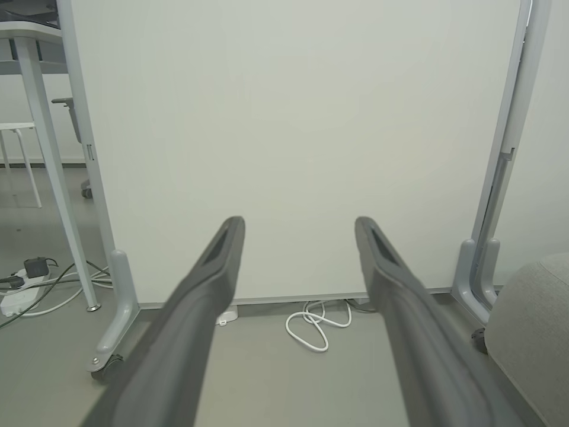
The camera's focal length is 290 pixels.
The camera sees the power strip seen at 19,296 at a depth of 38 in.
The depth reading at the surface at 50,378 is 28 in.
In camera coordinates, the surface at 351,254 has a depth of 32 in.
